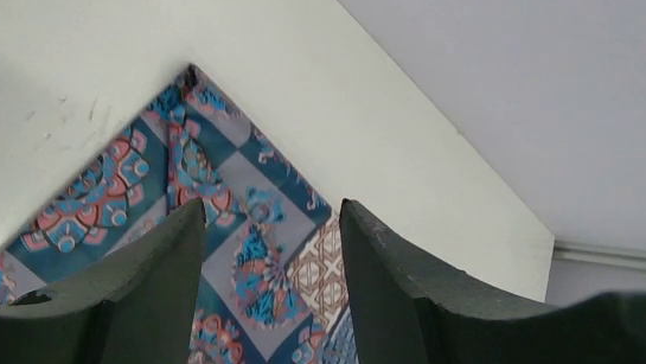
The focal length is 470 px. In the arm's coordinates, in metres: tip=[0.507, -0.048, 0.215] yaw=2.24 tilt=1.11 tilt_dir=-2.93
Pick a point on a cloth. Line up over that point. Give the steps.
Cloth: pixel (272, 361)
Where the gripper would land: (70, 192)
Offset right in the image ~ 0.171 m
Offset up in the image ~ -0.149 m
Image right, in the arm's axes = (cos(yaw), sin(yaw)) = (cos(2.24), sin(2.24)) = (-0.620, 0.784)
Image up, in the arm's axes = (-sin(yaw), cos(yaw)) = (-0.784, -0.620)
Move = offset right * image right + offset up * image up = 0.171 * (-0.620, 0.784) + (-0.149) * (-0.784, -0.620) = (0.011, 0.226) m
Target = tip + move = (0.507, -0.048) + (0.011, 0.226) = (0.518, 0.178) m
Distance to move = sqrt(0.011**2 + 0.226**2) = 0.226 m
Lined up before moving (within 0.02 m)? 0.226 >= 0.02, so no
